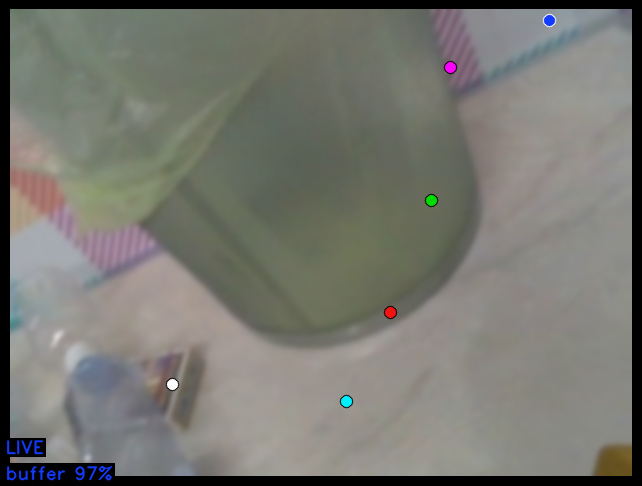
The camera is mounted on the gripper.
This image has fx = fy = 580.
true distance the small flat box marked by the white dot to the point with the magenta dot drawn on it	36 cm
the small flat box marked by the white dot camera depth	41 cm
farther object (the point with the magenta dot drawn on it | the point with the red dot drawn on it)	The point with the magenta dot drawn on it
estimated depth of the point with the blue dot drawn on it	52 cm
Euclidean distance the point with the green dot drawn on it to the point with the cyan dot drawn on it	13 cm
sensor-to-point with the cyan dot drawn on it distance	35 cm
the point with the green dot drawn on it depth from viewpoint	34 cm
